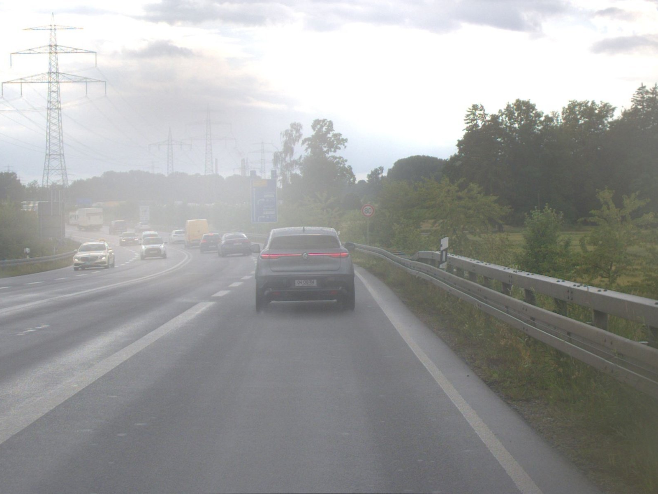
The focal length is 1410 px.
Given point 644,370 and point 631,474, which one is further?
point 644,370

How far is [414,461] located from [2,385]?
5583 mm

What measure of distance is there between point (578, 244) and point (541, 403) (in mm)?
51322

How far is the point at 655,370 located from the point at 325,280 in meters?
14.6

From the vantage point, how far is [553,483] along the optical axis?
26.9ft

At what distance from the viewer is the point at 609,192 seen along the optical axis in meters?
51.5

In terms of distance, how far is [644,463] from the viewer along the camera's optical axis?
29.3 ft

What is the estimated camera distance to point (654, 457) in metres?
8.87

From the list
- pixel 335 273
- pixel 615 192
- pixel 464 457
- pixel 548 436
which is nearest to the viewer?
pixel 464 457

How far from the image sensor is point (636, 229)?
5192 cm

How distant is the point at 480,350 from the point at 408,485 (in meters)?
9.25

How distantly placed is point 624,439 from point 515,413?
116 centimetres

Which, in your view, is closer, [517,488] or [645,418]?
[517,488]

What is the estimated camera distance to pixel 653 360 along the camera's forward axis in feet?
29.0

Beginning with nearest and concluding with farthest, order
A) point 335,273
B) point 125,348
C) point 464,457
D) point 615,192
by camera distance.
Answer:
point 464,457 → point 125,348 → point 335,273 → point 615,192

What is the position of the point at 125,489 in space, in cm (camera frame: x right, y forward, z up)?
(-116, 804, -137)

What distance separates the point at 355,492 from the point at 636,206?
45.9 m

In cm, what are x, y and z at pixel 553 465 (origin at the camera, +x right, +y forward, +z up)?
(140, 880, -135)

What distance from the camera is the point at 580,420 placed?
427 inches

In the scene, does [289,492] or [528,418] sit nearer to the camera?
[289,492]

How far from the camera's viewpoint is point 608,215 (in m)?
52.7

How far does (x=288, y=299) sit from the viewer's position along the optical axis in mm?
23630

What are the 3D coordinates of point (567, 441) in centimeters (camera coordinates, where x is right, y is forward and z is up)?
(171, 1013, -139)
